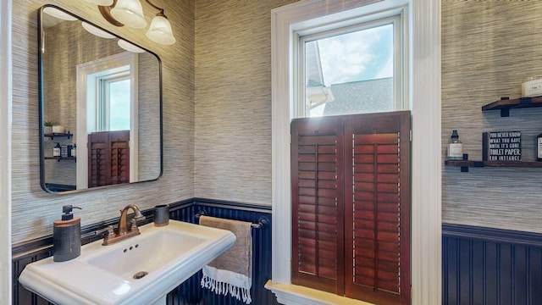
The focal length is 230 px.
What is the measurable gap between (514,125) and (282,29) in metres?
1.17

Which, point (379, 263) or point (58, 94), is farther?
point (379, 263)

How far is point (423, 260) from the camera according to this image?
3.44 feet

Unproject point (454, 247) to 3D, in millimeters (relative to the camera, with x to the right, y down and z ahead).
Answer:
(832, 432, 1021)

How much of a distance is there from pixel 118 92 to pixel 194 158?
603 mm

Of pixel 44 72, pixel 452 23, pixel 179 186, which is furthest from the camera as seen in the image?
pixel 179 186

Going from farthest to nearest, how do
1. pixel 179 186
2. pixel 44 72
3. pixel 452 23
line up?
pixel 179 186 > pixel 452 23 > pixel 44 72

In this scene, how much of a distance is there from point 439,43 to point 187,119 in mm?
1441

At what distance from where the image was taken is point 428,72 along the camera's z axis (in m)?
1.04

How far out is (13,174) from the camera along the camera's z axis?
773 mm

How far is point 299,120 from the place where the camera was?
1.27m

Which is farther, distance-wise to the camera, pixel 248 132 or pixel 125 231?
pixel 248 132

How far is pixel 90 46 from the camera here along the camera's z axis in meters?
1.02

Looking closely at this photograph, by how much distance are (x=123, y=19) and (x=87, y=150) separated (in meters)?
0.61

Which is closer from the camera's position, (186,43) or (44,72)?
(44,72)

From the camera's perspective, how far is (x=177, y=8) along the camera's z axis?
1.43m

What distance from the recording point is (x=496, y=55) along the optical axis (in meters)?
0.96

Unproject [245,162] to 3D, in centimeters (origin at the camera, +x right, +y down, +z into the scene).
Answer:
(-16, 6, 140)

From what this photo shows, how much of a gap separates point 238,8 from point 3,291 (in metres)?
1.58

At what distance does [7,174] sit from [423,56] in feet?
5.00

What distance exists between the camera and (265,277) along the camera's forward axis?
136 centimetres

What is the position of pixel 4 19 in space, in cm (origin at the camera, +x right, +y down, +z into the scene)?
(-62, -31, 52)

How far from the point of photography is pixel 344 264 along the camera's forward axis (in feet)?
3.88
